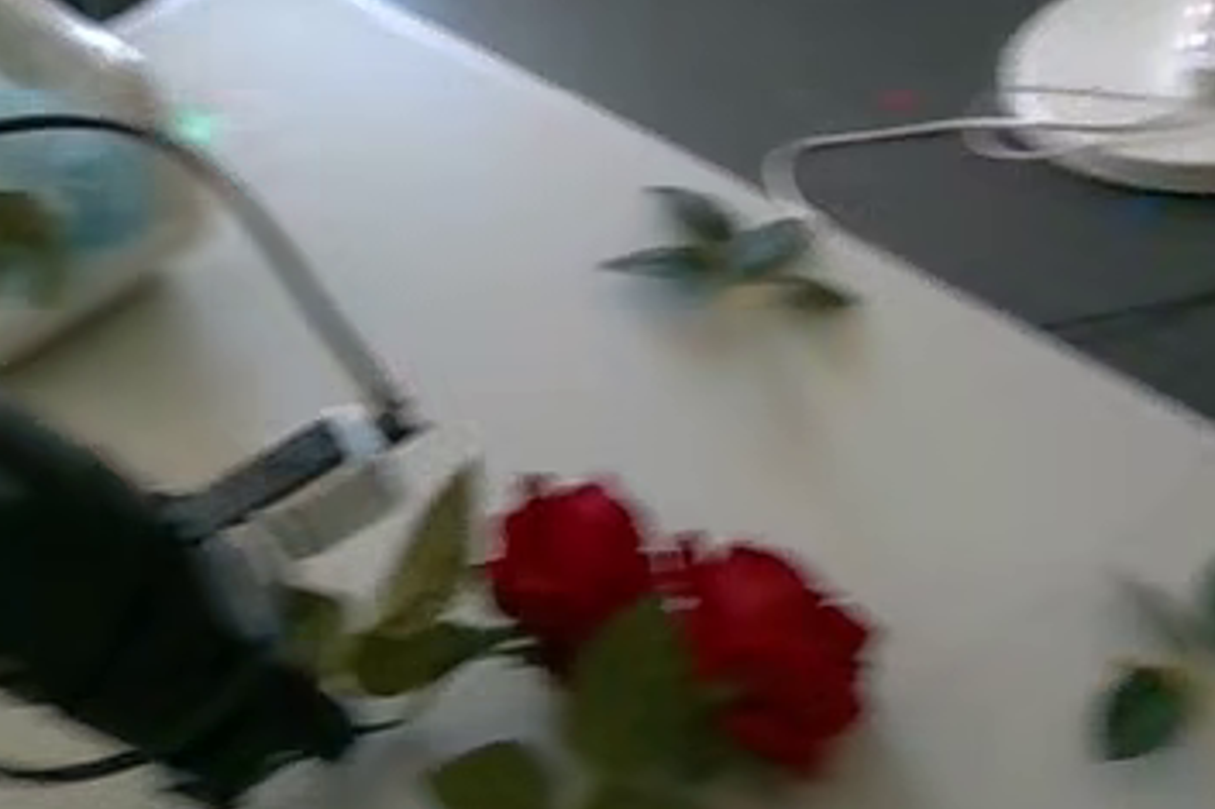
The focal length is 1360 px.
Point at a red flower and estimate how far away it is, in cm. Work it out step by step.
Pixel: (793, 673)
Endpoints: (662, 566), (852, 725)
Apparent size = √((852 - 662)² + (725 - 566)²) = 248 px
Physical size ≈ 8.5 cm
Distance = focal length · physical size / apparent size = 1360 · 8.5 / 248 = 46.6 cm
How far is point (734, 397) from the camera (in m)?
0.624
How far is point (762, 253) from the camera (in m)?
0.685
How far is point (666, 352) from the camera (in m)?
0.656
